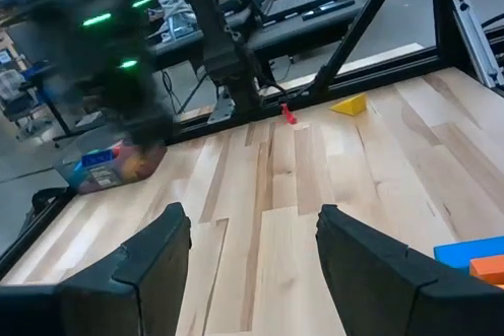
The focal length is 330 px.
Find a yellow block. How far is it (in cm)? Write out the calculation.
Location: (351, 107)
Edge pixels: (337, 112), (364, 101)
Size in the image = sqrt((364 - 337)**2 + (112 - 101)**2) = 29 px
Actual size ~ 4.5 cm
Distance from the camera = focal length * actual size / size in the image = 330 * 4.5 / 29 = 51.2 cm
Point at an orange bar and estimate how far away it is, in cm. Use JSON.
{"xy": [502, 269], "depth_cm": 22.0}
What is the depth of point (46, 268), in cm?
47.2
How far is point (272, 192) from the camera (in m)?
0.430
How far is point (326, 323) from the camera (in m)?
0.257
